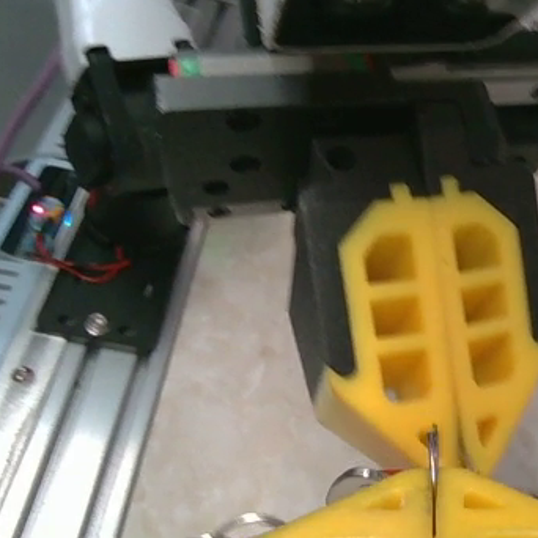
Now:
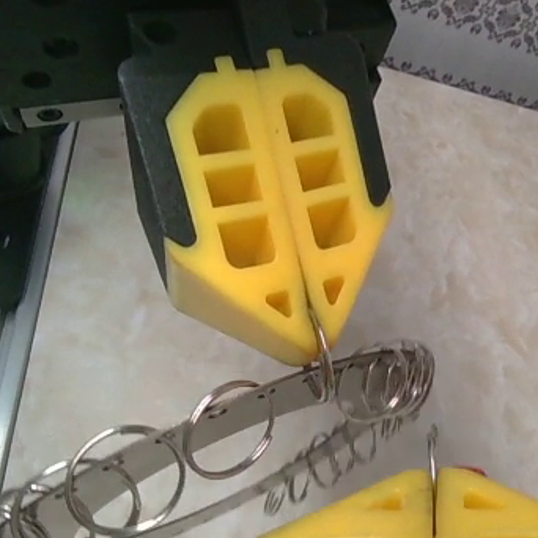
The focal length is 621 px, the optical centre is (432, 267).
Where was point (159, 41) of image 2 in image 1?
[343, 165]
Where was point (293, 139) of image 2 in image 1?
[460, 269]
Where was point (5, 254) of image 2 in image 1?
[147, 302]
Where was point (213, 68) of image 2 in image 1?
[388, 195]
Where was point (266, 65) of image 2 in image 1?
[440, 193]
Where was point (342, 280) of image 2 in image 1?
[495, 421]
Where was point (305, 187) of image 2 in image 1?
[468, 320]
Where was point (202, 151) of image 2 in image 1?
[370, 279]
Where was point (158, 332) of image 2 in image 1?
[274, 389]
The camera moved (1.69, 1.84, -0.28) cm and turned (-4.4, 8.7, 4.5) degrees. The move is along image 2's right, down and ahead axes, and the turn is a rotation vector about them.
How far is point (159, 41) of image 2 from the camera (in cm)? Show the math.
Match in image 1: (343, 165)
Lens distortion: small
With the camera's turn undone = (343, 165) rotated by (4.4, -8.7, -4.5) degrees = (231, 122)
Disparity in y = 122 - 41 = 81 px
Pixels from centre = 122 - 267 = -145 px
Depth = (focal length * move down - pixels from centre * move ahead) / disparity = (621 * 1.84 - (-145) * (-0.28)) / 81 = (1142.64 - 40.6) / 81 = 1102.04 / 81 = 13.6 cm
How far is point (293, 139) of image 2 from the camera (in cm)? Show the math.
Match in image 1: (460, 269)
Lens distortion: small
With the camera's turn undone = (460, 269) rotated by (4.4, -8.7, -4.5) degrees = (364, 223)
Disparity in y = 223 - 139 = 84 px
Pixels from centre = 223 - 267 = -44 px
Depth = (focal length * move down - pixels from centre * move ahead) / disparity = (621 * 1.84 - (-44) * (-0.28)) / 84 = (1142.64 - 12.32) / 84 = 1130.32 / 84 = 13.5 cm
